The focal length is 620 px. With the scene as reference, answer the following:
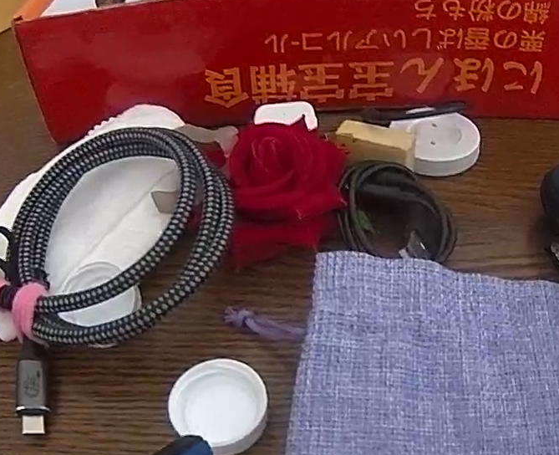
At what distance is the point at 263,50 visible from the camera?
266mm

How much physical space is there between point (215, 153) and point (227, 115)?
66 millimetres

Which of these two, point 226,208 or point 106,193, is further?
point 106,193

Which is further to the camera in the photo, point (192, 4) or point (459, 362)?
point (192, 4)

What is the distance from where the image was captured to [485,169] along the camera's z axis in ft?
0.847

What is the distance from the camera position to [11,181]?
0.294 metres

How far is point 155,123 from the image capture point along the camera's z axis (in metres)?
0.265

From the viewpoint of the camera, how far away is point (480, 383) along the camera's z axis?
0.174 m

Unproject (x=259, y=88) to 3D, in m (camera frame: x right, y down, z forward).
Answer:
(-0.010, -0.063, 0.280)

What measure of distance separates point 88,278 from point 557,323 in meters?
0.164

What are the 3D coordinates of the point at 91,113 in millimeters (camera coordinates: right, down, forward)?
(-93, -56, 294)

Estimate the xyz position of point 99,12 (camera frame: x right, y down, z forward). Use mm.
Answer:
(-81, -93, 255)

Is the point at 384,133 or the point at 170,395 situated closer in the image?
the point at 170,395

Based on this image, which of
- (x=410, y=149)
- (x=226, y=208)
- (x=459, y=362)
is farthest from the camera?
(x=410, y=149)

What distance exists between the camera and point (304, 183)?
219mm

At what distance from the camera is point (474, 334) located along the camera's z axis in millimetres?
183

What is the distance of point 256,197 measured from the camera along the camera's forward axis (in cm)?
21.6

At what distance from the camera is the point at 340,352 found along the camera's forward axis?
0.583 ft

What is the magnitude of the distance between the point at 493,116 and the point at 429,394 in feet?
0.530

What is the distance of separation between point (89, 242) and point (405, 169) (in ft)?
0.411

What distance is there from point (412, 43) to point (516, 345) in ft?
0.463

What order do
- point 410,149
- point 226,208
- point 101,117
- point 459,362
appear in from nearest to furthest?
point 459,362
point 226,208
point 410,149
point 101,117

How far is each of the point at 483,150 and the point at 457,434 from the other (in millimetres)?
146
